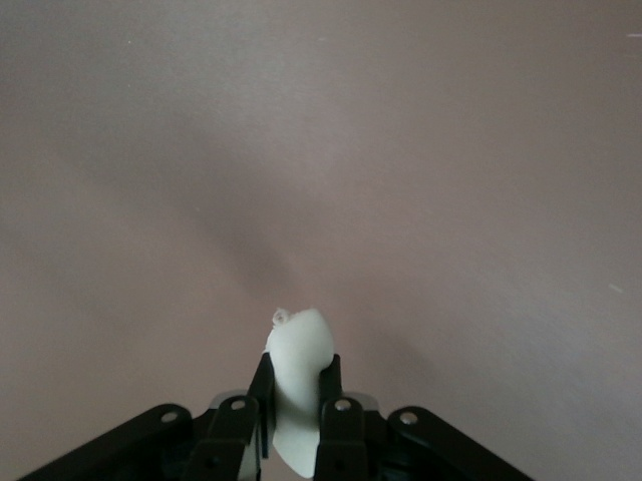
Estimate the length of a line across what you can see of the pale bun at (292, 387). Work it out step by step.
True size: about 5.6 cm
Endpoints: (281, 457), (306, 310)
Apparent size = sqrt((306 - 281)^2 + (457 - 310)^2) = 149 px
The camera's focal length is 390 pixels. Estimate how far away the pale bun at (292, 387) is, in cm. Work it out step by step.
Depth = focal length * true size / apparent size = 390 * 5.6 / 149 = 14.7 cm
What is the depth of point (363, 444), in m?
0.094
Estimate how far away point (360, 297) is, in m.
0.281
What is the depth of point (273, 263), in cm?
28.6
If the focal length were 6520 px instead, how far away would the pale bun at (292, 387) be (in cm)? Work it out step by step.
Depth = focal length * true size / apparent size = 6520 * 5.6 / 149 = 245.0 cm
